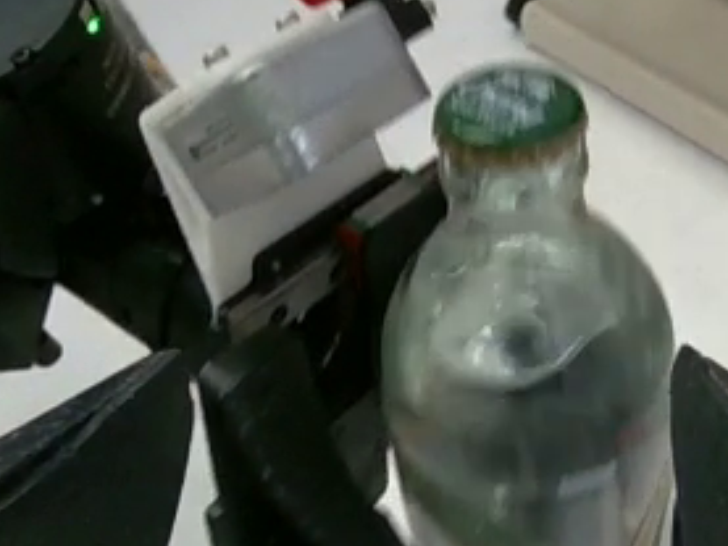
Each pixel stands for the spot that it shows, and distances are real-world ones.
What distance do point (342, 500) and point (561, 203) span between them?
3.45 inches

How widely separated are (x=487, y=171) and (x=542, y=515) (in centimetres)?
7.3

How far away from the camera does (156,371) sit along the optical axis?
140 millimetres

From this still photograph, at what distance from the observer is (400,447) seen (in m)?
0.22

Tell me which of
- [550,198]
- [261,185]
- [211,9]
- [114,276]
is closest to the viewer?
[550,198]

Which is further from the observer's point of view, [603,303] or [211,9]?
[211,9]

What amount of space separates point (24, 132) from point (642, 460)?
0.534 ft

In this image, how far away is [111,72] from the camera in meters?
0.26

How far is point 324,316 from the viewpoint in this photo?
257mm

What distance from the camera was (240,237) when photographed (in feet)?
0.77

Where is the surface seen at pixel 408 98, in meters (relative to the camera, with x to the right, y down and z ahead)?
(0.010, -0.036, 0.215)

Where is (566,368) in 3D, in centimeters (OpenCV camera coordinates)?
(3.8, 1.8, 19.4)

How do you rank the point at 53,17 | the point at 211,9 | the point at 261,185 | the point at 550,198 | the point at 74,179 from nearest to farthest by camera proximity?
the point at 550,198
the point at 261,185
the point at 53,17
the point at 74,179
the point at 211,9

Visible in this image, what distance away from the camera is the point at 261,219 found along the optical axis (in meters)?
0.24

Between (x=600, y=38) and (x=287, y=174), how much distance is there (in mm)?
469

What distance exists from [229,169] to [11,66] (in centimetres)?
6.8

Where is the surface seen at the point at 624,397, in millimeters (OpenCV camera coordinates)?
(51, 24, 199)

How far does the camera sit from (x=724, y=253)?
0.55 meters

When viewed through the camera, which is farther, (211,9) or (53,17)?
(211,9)

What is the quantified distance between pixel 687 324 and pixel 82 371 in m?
0.36

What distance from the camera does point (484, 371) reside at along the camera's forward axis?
0.640 ft

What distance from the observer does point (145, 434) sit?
13.1 cm

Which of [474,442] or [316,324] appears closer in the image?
[474,442]
